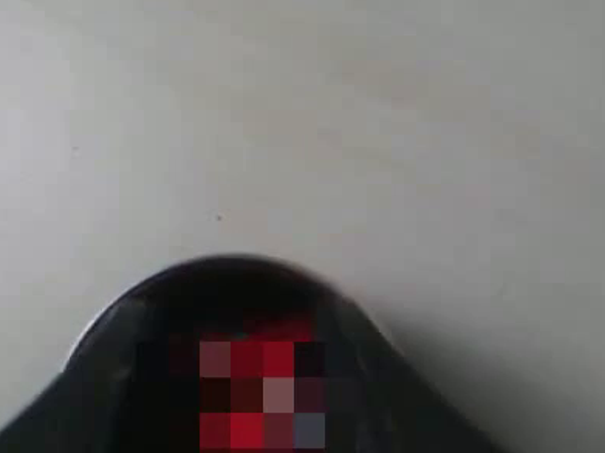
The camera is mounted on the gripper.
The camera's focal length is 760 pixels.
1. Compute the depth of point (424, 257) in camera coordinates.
Approximately 0.217m.
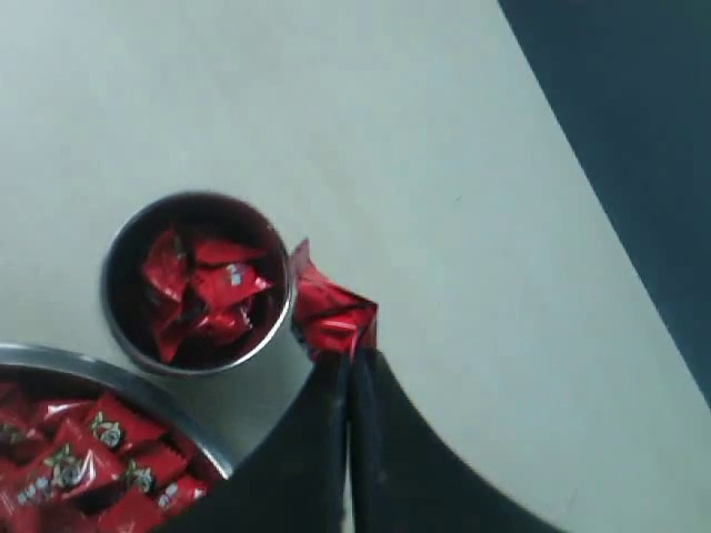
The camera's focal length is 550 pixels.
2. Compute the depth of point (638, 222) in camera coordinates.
Approximately 0.393m.
